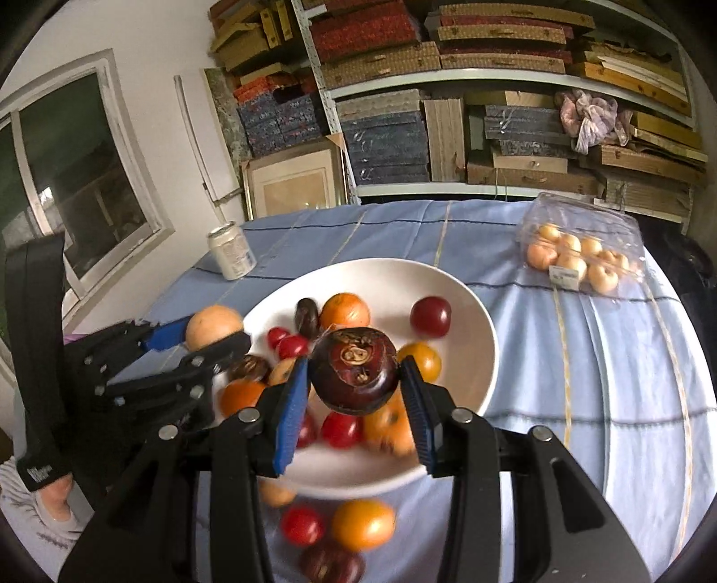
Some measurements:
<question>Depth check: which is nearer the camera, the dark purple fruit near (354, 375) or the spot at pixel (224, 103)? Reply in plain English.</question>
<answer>The dark purple fruit near (354, 375), it seems.</answer>
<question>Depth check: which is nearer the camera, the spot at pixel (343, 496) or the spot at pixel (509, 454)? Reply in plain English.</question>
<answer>The spot at pixel (509, 454), it seems.</answer>
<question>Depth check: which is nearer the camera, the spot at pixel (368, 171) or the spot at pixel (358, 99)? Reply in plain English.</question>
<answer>The spot at pixel (358, 99), it seems.</answer>
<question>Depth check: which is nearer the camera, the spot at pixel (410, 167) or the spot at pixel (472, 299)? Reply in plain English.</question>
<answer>The spot at pixel (472, 299), it seems.</answer>
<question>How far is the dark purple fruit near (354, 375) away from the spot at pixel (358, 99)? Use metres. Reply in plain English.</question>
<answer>Roughly 1.297 m.</answer>
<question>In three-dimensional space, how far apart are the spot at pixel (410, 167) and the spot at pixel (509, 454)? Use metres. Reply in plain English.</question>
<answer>Close to 1.276 m.</answer>
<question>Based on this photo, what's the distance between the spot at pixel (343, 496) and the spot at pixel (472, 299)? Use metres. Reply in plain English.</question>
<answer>My estimate is 0.190 m.</answer>
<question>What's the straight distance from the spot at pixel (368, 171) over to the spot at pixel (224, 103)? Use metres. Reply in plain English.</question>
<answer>roughly 0.966 m</answer>
